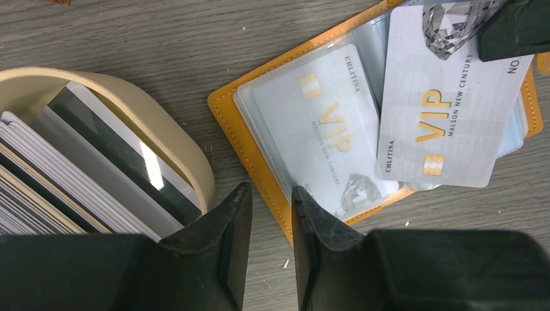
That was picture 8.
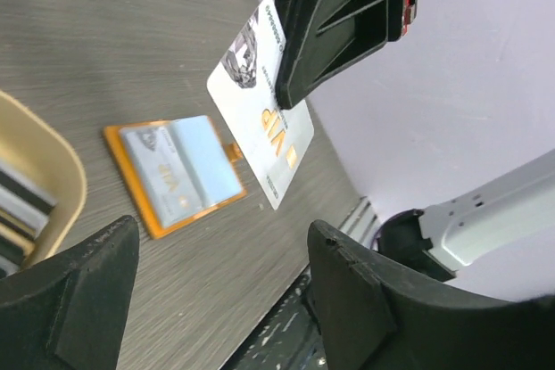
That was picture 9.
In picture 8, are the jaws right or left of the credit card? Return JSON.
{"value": "left"}
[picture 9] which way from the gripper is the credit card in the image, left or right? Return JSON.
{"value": "left"}
